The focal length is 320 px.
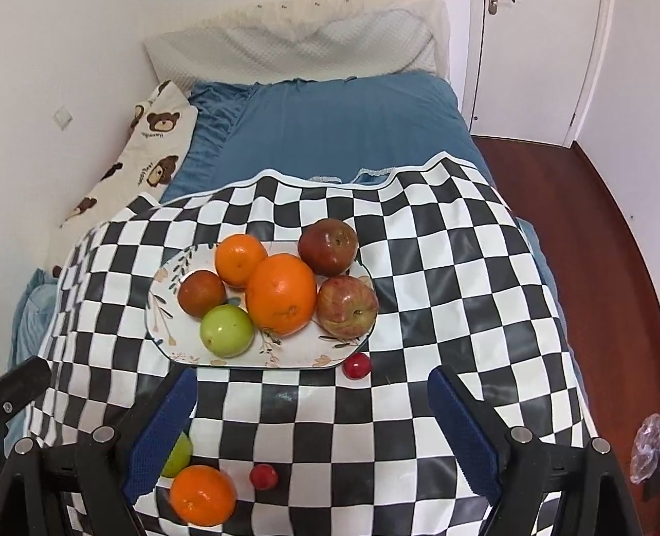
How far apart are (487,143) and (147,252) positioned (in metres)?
1.929

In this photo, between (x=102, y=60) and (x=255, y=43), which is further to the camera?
(x=255, y=43)

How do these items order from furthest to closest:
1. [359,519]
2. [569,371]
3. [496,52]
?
[496,52] → [569,371] → [359,519]

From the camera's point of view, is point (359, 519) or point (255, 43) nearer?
point (359, 519)

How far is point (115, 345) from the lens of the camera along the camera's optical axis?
1.036 feet

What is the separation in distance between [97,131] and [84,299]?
115.7 centimetres

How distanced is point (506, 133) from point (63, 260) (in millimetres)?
2355

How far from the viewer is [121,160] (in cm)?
107.7

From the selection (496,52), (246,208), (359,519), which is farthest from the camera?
(496,52)

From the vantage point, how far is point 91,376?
29.5 centimetres

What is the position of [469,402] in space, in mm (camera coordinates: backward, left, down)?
(-84, -43, 40)

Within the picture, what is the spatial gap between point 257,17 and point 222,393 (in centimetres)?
158.1

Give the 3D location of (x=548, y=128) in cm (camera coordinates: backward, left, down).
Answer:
(-157.1, -143.9, -92.0)

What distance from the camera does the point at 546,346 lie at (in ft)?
0.944

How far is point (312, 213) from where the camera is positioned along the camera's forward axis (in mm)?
436

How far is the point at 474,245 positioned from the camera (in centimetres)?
36.2

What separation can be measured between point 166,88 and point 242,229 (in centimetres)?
125.7

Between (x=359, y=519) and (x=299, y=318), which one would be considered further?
(x=299, y=318)

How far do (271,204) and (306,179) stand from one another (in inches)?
22.97

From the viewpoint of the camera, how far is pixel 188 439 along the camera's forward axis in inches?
10.83

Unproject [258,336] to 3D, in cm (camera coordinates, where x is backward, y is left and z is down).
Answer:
(-35.5, 8.2, 7.9)

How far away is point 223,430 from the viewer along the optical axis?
0.281 m

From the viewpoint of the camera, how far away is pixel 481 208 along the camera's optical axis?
38.2 centimetres
